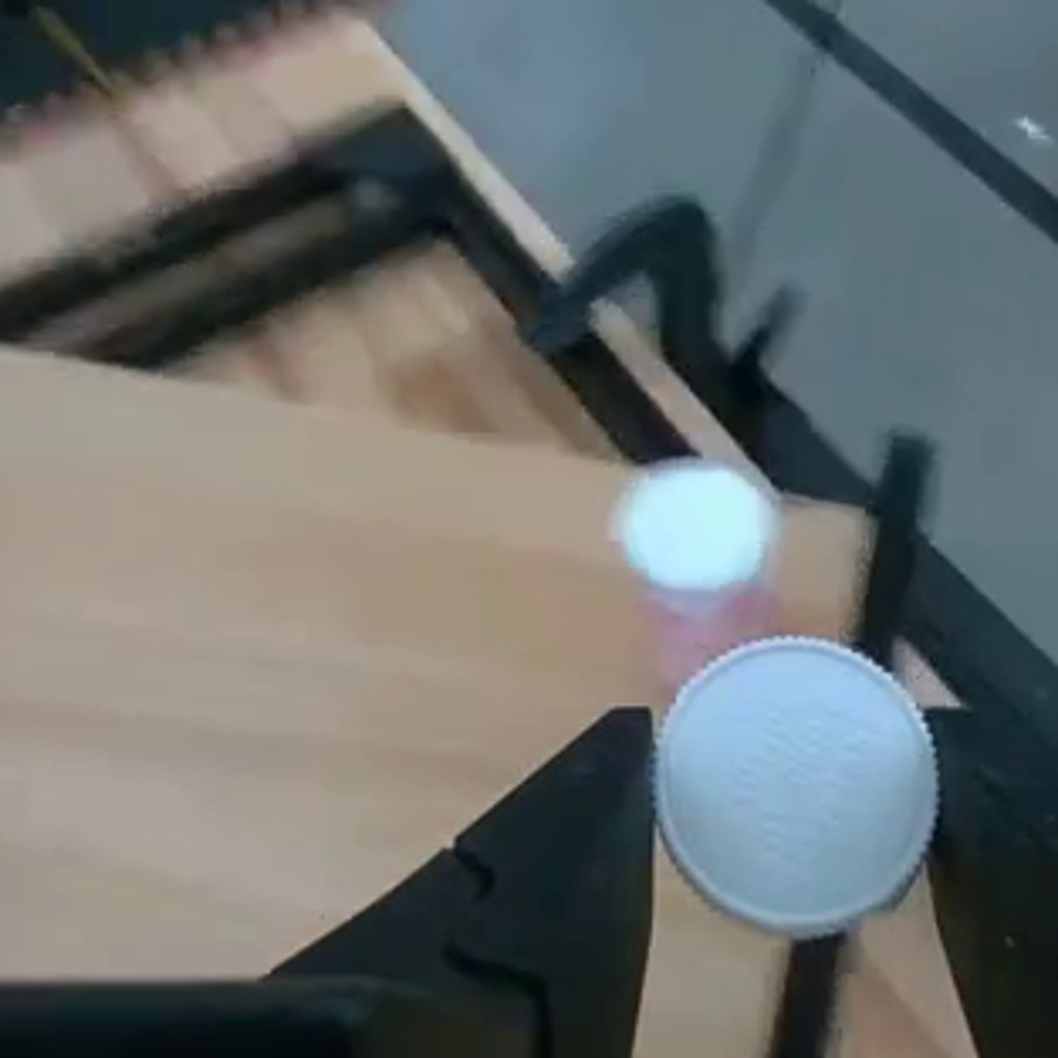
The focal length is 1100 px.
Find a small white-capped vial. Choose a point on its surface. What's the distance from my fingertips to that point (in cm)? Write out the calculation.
Where the fingertips would meet: pixel (800, 745), depth ~ 10.9 cm
Small white-capped vial: pixel (792, 785), depth ~ 9.7 cm
Ahead = object depth - fingertip depth = 9.7 - 10.9 = -1.2 cm
Right of the fingertips ~ -0.2 cm
Down from the fingertips ~ 0.2 cm
Distance = sqrt(ahead**2 + right**2 + down**2) = sqrt((-1.2)**2 + (-0.2)**2 + 0.2**2) = 1.2 cm
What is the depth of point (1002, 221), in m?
1.66
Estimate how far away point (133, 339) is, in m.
0.48
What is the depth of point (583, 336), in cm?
46.5
